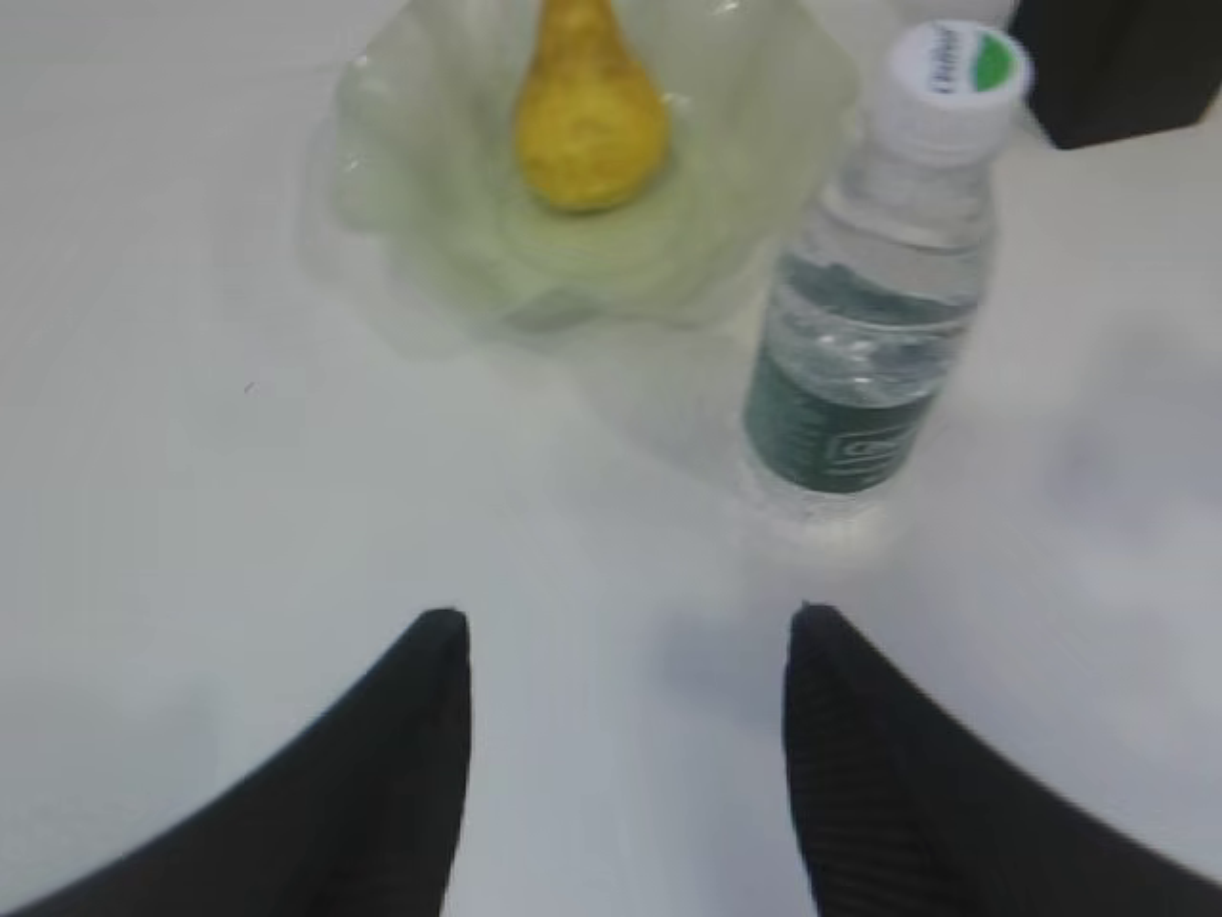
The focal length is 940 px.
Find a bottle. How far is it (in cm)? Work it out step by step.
Location: (869, 325)
Edges: (804, 214), (984, 294)
Span in the image = sqrt((984 - 804)^2 + (294 - 214)^2) = 197 px
Physical span ≈ 5.2 cm
Distance from the camera = focal length * physical span / span in the image = 940 * 5.2 / 197 = 24.8 cm
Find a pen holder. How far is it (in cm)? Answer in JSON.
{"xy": [1127, 65], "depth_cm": 40.0}
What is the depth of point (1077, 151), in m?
0.44
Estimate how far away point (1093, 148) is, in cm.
43.9
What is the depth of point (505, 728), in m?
0.31
